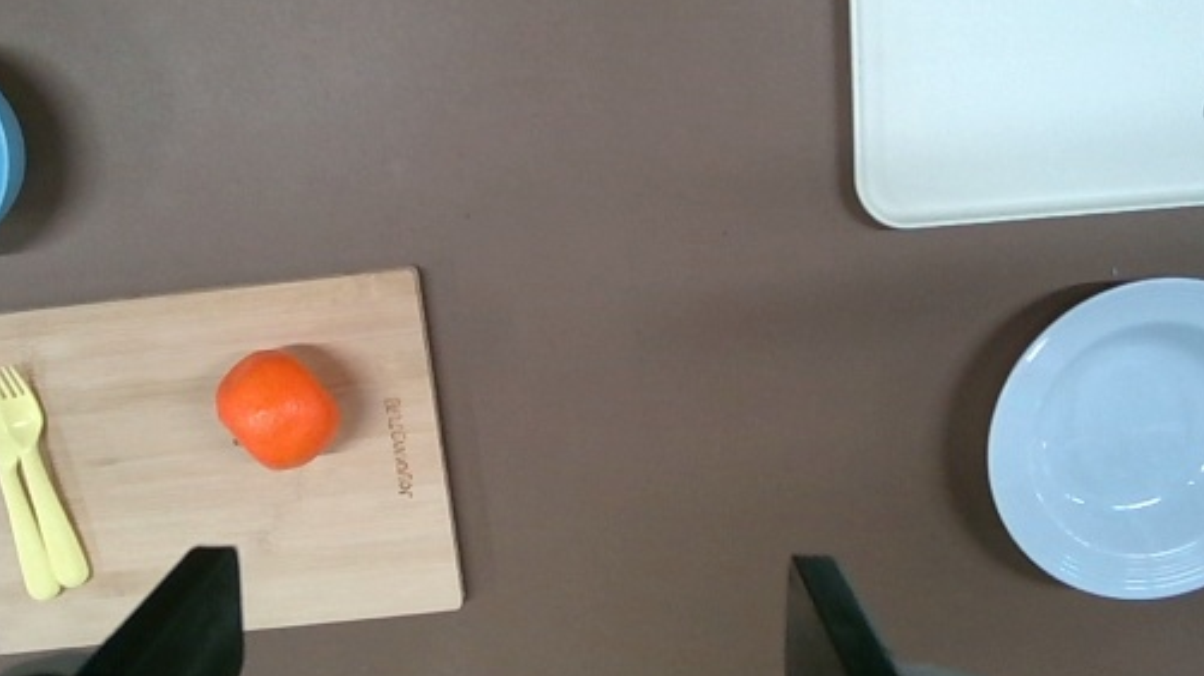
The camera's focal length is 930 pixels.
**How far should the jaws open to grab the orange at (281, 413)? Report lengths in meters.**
0.073

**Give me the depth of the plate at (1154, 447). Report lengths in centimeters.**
63.0

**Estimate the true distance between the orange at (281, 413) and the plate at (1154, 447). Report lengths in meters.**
0.575

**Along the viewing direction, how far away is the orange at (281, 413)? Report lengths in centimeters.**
54.2

